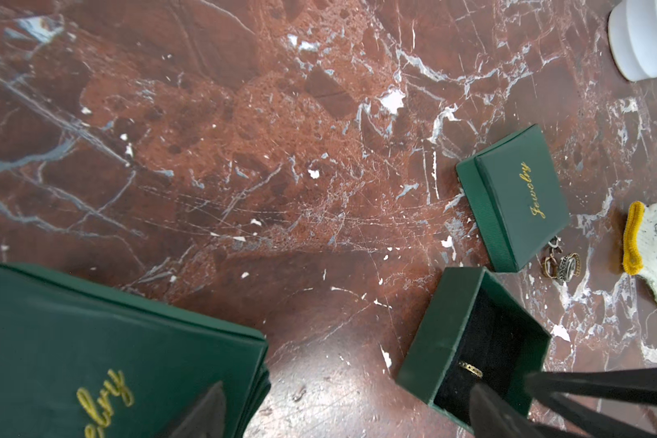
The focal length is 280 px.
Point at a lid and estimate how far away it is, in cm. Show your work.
Position in the image: (519, 195)
Endpoints: (495, 143), (538, 252)
Span in pixels = sqrt((538 - 495)**2 + (252 - 143)**2) = 117 px
Actual span ~ 8.4 cm
Depth = focal length * actual span / span in pixels = 280 * 8.4 / 117 = 20.1 cm
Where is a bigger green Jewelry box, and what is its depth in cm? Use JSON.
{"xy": [65, 360], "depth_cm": 8.1}
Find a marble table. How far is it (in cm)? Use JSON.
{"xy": [298, 127], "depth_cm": 15.7}
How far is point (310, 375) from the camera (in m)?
0.149
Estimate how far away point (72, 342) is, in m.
0.082
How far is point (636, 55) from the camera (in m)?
0.323
